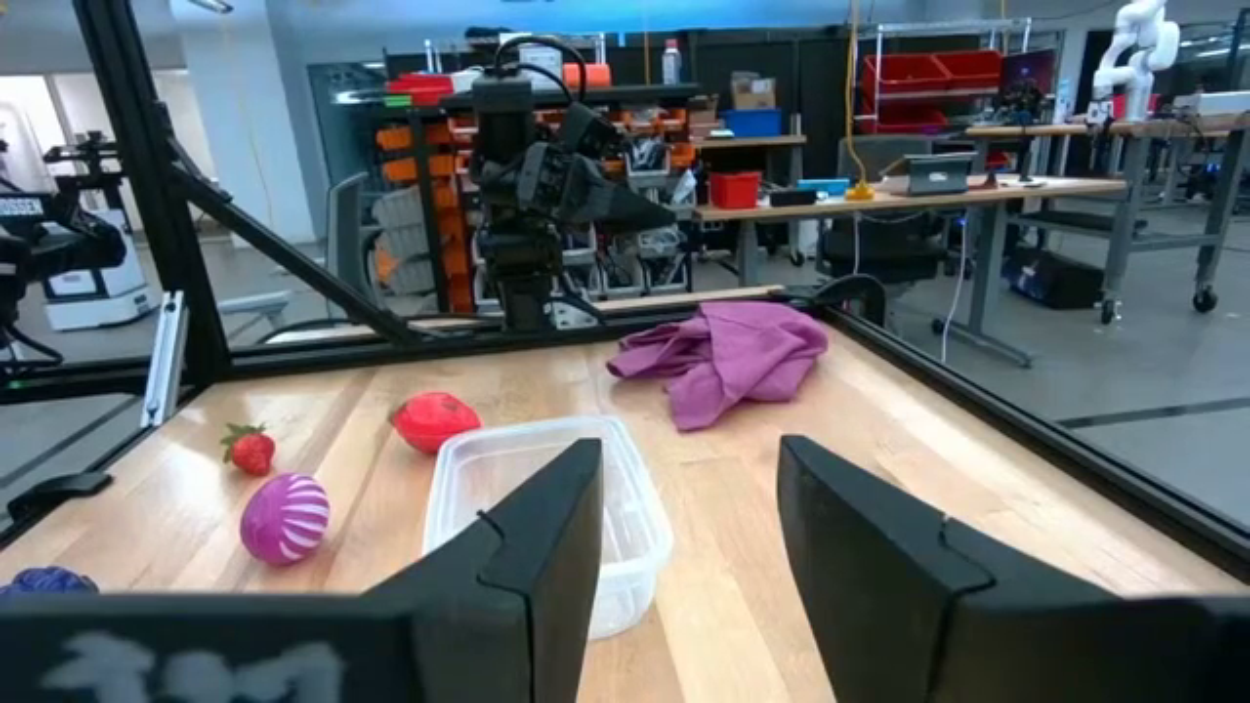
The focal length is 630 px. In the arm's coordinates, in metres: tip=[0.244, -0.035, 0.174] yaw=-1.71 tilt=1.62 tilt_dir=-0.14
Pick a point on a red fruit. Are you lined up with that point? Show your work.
Red fruit: at (432, 418)
Spot straight below the gripper: below the picture
Offset right in the picture ≈ -0.175 m
Offset up in the picture ≈ 0.359 m
Picture right, in the arm's axes = (cos(yaw), sin(yaw)) = (cos(-1.71), sin(-1.71)) = (-0.139, -0.990)
Picture up, in the arm's axes = (-sin(yaw), cos(yaw)) = (0.990, -0.139)
Move = offset right * picture right + offset up * picture up = -0.175 * (-0.139, -0.990) + 0.359 * (0.990, -0.139) = (0.380, 0.123) m
Goal = tip + move = (0.244, -0.035) + (0.380, 0.123) = (0.624, 0.088) m
Distance to move = sqrt(0.380^2 + 0.123^2) = 0.399 m
Lined up (within 0.02 m)? 0.399 >= 0.02, so no
